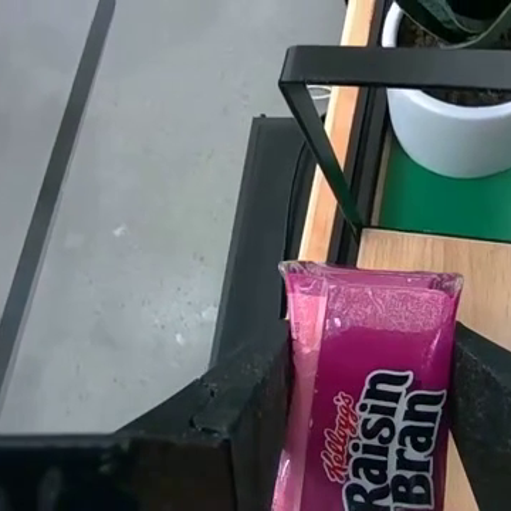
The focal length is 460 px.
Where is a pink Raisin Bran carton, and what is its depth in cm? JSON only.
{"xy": [371, 317], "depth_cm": 9.5}
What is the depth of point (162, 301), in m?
1.221
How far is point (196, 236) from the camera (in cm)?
124.4
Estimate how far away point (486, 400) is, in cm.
7.8
